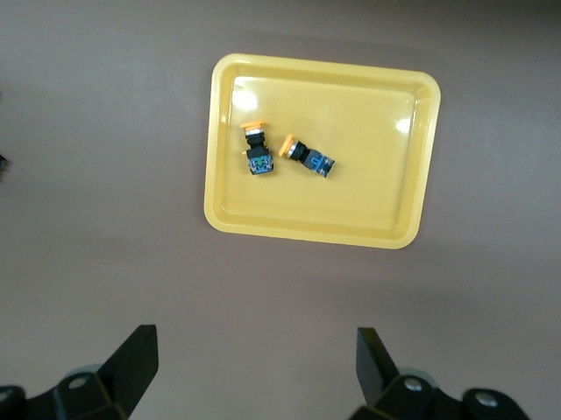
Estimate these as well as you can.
Input: Aligning with the yellow tray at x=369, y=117. Lateral correction? Vertical correction (centimeters)? Round it. Say it as you would aloud.
Output: right fifteen centimetres; up sixteen centimetres
Input: i need the depth for the yellow tray
[centimeters] Round it. Say it as you would aloud.
Output: fifty-three centimetres
